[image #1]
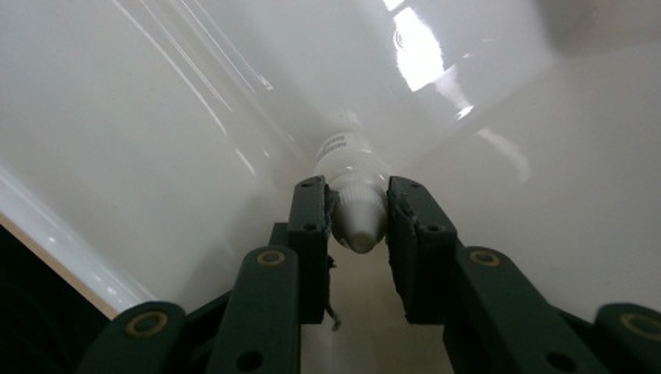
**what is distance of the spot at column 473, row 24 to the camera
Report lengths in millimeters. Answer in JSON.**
{"answer_mm": 156}

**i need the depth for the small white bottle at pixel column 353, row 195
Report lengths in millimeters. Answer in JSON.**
{"answer_mm": 98}

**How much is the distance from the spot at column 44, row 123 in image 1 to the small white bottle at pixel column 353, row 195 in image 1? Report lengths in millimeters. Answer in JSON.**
{"answer_mm": 173}

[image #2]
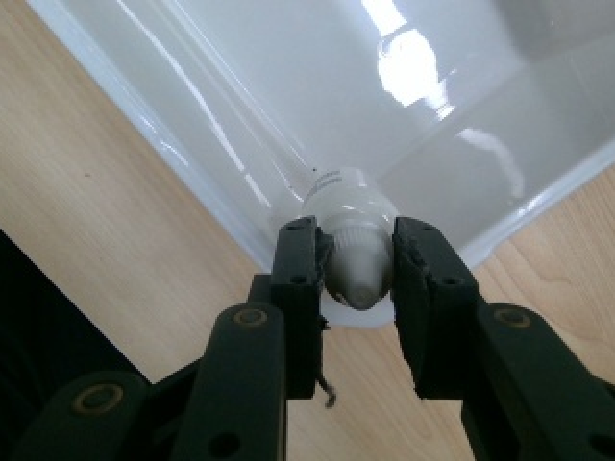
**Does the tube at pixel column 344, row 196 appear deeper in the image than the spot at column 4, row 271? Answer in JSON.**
{"answer": false}

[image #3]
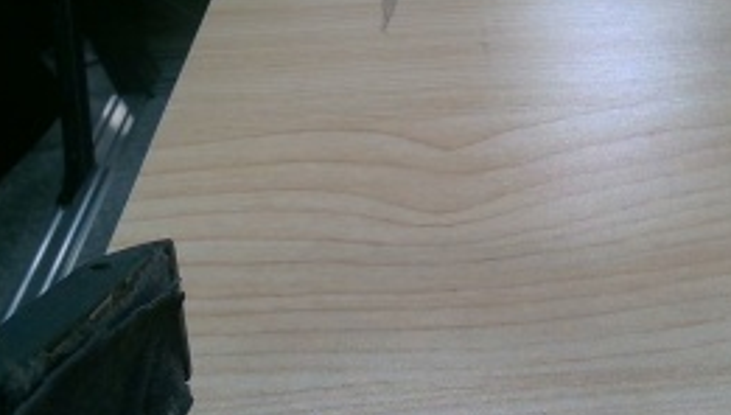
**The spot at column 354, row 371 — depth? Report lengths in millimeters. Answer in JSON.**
{"answer_mm": 127}

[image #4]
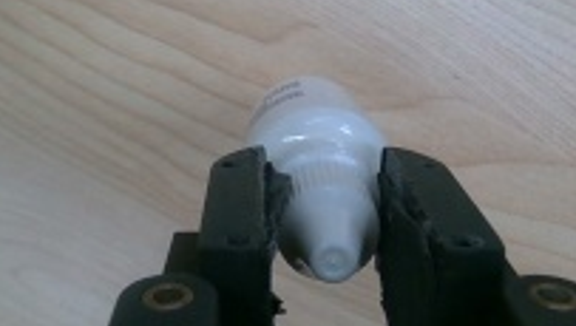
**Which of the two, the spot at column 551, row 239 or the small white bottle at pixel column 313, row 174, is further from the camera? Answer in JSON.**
{"answer": "spot at column 551, row 239"}

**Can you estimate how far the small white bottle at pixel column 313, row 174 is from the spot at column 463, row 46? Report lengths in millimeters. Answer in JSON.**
{"answer_mm": 130}

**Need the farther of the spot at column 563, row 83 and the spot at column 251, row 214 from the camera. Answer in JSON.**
{"answer": "spot at column 563, row 83"}

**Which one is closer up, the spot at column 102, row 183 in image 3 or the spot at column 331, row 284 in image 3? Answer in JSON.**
{"answer": "spot at column 331, row 284 in image 3"}

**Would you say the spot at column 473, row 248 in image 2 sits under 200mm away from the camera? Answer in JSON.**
{"answer": true}

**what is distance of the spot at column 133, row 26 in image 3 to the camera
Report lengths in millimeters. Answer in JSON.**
{"answer_mm": 1244}

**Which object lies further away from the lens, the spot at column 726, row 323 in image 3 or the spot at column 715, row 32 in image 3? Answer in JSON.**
{"answer": "spot at column 715, row 32 in image 3"}

